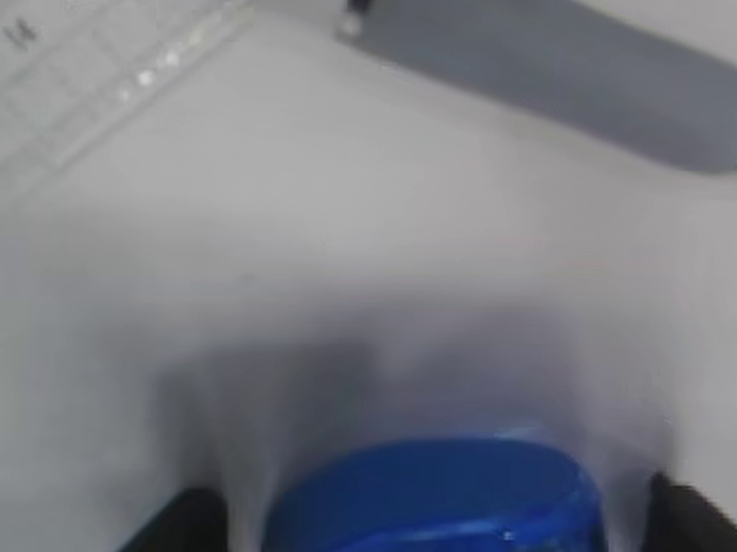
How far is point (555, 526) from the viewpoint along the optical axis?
0.102m

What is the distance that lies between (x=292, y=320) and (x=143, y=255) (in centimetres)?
1.7

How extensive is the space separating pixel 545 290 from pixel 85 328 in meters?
0.050

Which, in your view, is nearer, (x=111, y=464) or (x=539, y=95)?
(x=539, y=95)

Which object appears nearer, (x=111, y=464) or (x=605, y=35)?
(x=605, y=35)

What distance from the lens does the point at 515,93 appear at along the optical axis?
9.3cm

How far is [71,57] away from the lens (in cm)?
9.7

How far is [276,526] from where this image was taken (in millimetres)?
115

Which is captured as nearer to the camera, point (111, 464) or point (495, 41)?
point (495, 41)

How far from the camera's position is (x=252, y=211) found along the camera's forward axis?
104 millimetres

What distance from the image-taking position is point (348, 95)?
99 mm

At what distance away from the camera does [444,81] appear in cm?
9.5

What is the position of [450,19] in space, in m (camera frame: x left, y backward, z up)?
(-0.007, -0.088, 0.023)

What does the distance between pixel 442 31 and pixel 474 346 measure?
37 mm

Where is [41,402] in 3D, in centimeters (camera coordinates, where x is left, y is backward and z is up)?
(3.6, -11.2, -1.4)

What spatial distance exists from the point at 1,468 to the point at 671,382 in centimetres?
7.8

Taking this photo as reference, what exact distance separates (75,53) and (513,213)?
0.046 meters

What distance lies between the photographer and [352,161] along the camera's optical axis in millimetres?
102

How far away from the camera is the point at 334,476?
11.3 centimetres

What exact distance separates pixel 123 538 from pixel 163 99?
2.12 inches

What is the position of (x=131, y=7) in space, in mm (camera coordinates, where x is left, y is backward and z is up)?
(22, -95, 25)
